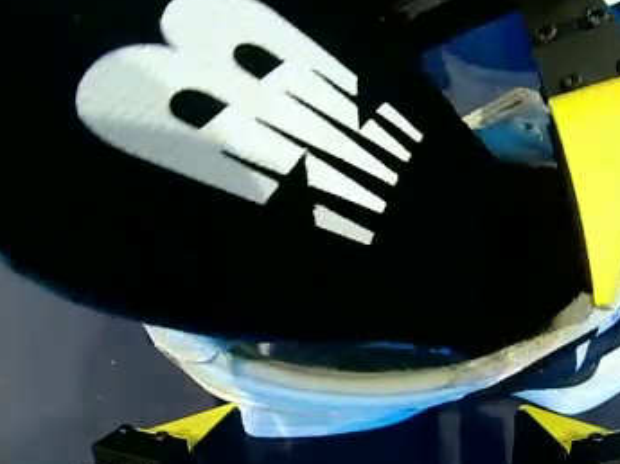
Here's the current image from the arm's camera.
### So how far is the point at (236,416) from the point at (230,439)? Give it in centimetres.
0.8

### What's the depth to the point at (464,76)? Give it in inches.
10.8

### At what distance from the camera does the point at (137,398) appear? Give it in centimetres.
17.5

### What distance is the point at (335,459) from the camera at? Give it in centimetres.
15.0

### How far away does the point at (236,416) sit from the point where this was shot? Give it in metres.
0.109

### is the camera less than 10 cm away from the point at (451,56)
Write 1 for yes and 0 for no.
0

